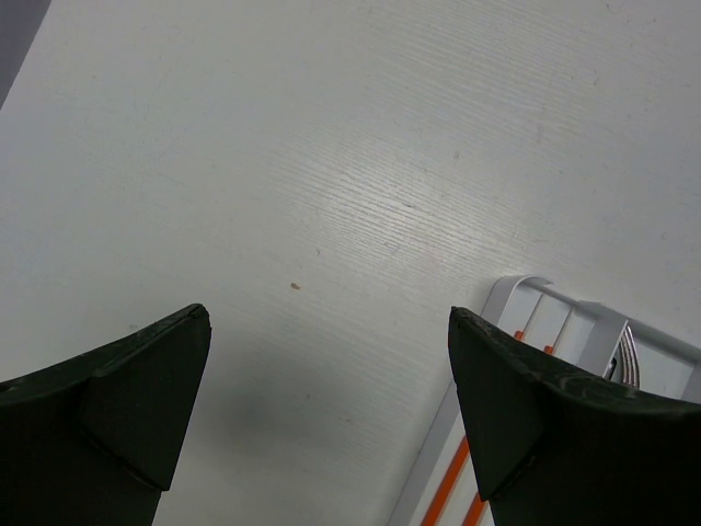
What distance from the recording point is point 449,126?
317mm

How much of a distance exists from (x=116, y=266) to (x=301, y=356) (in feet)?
0.489

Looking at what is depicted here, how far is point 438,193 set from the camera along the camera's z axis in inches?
12.42

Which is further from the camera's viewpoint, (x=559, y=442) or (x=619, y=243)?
(x=619, y=243)

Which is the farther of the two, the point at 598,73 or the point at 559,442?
the point at 598,73

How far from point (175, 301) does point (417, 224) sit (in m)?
0.184

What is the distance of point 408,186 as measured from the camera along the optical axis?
31.5cm

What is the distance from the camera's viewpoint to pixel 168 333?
0.379 feet

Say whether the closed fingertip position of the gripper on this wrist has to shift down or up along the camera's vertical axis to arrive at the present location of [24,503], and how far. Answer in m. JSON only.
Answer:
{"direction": "down", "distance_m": 0.021}

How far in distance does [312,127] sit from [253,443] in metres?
0.233

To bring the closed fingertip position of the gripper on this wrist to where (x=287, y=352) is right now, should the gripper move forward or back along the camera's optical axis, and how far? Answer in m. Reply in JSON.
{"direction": "forward", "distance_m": 0.160}

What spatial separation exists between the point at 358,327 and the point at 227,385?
0.103m

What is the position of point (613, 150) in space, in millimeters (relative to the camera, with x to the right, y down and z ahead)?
(204, -87, 319)

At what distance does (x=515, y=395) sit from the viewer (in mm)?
90

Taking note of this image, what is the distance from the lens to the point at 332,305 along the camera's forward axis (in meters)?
0.311

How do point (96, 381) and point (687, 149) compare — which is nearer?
point (96, 381)

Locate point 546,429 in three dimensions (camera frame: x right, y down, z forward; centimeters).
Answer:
(3.7, 2.9, 7.7)

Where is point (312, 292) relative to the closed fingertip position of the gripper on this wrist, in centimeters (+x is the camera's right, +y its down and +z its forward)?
(-1.6, 0.1, 16.2)

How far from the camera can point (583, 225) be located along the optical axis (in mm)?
317

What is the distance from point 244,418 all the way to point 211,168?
0.182 metres

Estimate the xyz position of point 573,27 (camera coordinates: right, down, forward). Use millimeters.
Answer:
(175, -181, 321)

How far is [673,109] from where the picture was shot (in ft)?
1.053

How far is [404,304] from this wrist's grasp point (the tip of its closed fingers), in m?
0.171

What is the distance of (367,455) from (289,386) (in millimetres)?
75

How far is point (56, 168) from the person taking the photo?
31.2 centimetres
